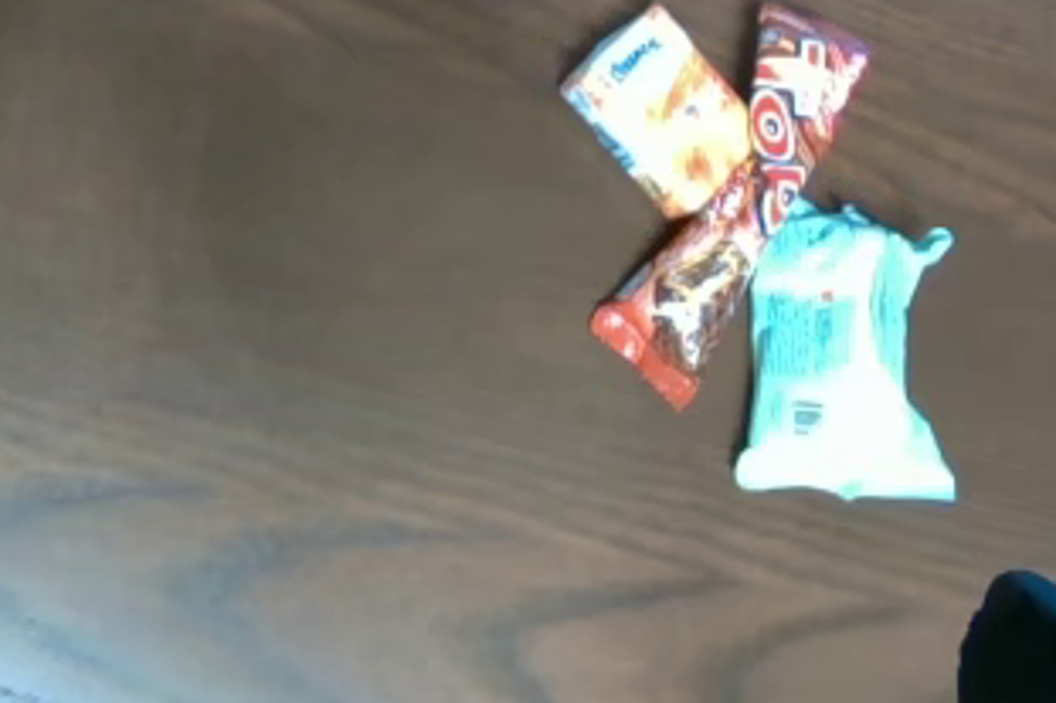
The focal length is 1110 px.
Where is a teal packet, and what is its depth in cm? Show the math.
Pixel: (840, 439)
Opposite edges: (842, 497), (864, 219)
Apparent size = √((864 - 842)² + (497 - 219)²) = 279 px
Real size ≈ 11.9 cm
Depth = focal length × real size / apparent size = 1110 × 11.9 / 279 = 47.3 cm
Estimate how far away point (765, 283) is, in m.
0.475
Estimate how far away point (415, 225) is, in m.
0.442
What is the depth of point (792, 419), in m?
0.460
